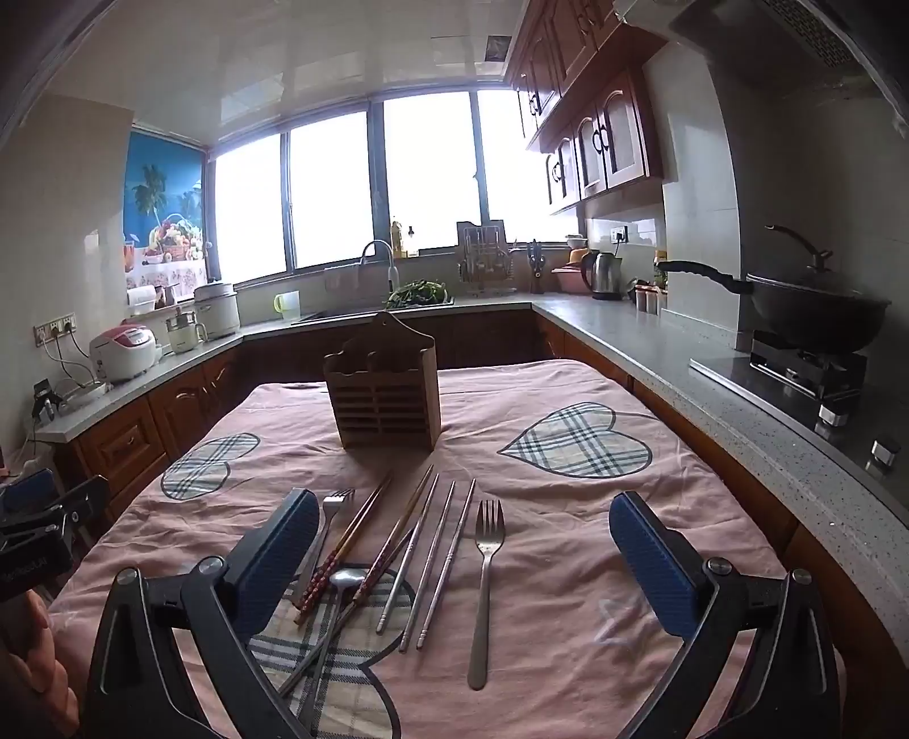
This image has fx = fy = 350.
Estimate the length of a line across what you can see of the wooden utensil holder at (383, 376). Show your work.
Real size ≈ 19.1 cm
Opposite edges: (376, 314), (386, 445)
Size in pixels = √((386 - 376)² + (445 - 314)²) = 131 px
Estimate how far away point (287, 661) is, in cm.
17.6
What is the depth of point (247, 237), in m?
2.02
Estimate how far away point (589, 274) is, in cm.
154.1
